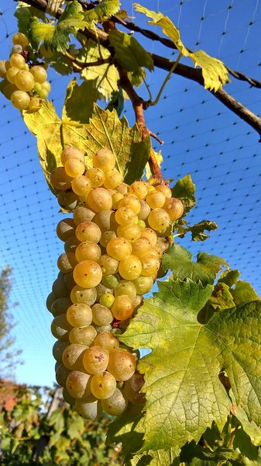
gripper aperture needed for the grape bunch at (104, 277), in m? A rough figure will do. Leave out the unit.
0.07
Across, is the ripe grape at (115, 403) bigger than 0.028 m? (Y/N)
N.
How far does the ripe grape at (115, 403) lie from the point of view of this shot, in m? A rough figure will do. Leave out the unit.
0.32
